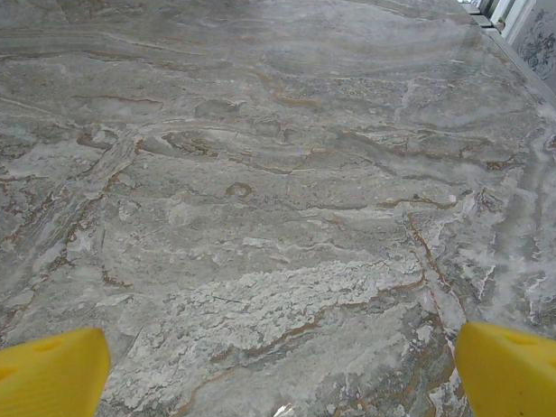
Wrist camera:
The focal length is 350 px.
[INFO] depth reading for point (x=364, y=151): 227 millimetres
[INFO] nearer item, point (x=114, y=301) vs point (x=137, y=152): Point (x=114, y=301)
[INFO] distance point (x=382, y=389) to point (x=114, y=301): 124 millimetres
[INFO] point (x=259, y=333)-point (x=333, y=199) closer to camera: Point (x=259, y=333)
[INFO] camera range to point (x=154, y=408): 137 millimetres
